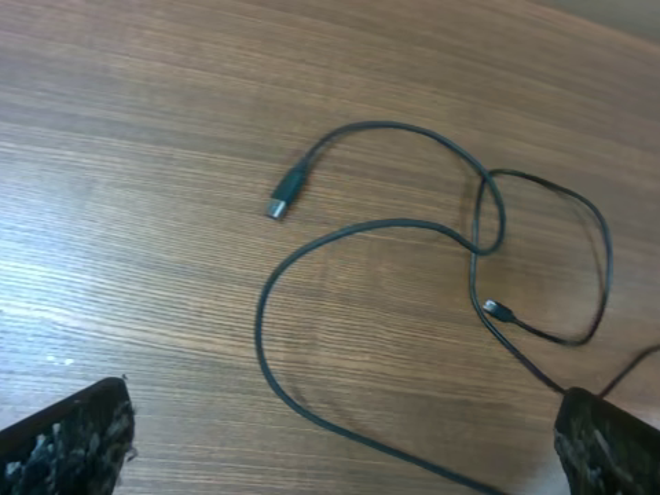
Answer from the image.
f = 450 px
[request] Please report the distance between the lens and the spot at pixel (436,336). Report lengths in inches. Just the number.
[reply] 12.4
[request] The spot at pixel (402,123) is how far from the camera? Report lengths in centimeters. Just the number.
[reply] 35.5
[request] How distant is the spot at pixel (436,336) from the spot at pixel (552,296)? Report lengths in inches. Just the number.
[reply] 4.1
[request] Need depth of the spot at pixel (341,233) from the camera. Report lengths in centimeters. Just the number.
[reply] 32.4
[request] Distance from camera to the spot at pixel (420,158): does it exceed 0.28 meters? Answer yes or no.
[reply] yes
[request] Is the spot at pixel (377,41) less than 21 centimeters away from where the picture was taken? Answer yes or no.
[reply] no
